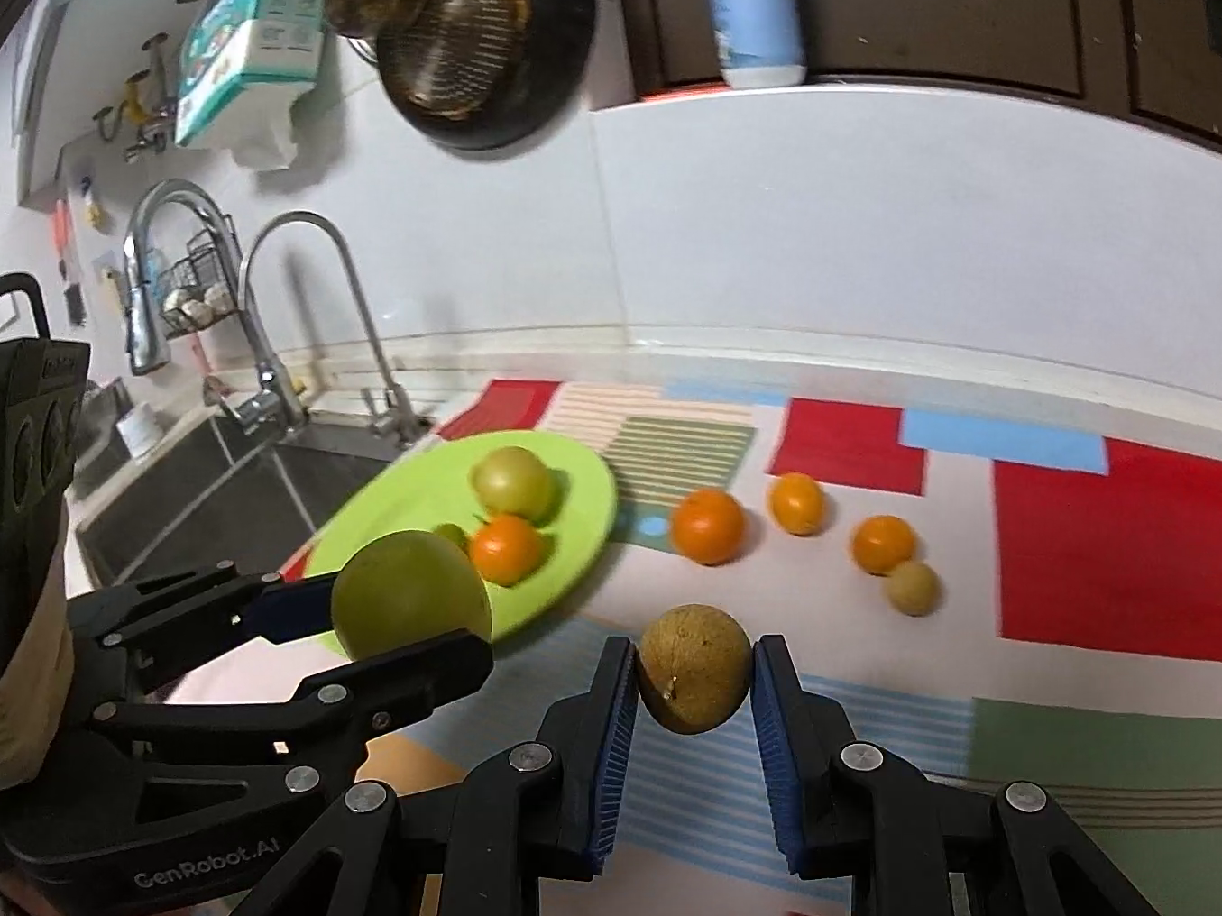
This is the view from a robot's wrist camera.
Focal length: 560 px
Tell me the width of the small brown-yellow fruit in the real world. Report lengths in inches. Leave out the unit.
1.0
